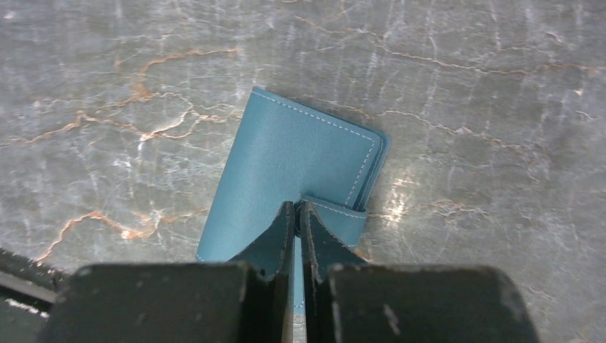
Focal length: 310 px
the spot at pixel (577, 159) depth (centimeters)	15
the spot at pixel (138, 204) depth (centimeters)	20
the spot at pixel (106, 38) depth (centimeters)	19
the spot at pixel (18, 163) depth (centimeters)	21
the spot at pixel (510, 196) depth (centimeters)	16
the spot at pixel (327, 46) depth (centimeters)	17
